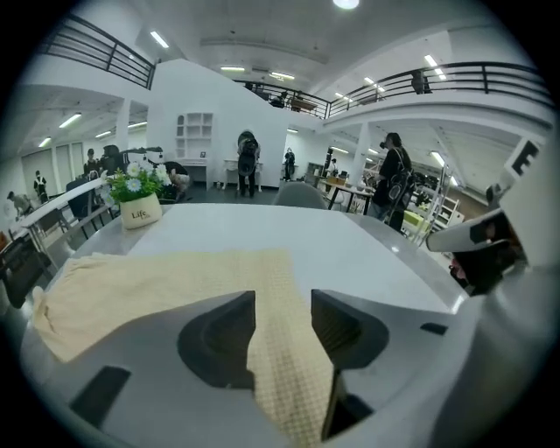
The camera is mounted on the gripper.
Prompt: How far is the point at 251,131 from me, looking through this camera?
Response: Its depth is about 302.0 centimetres.

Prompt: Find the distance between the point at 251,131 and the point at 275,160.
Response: approx 102.1 centimetres

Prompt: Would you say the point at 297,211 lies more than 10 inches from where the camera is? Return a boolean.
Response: true

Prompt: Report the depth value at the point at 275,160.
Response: The camera is 355.5 centimetres from the point at 275,160.

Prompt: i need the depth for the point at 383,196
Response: That's 107.9 centimetres.

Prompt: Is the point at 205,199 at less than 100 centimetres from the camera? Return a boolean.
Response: false

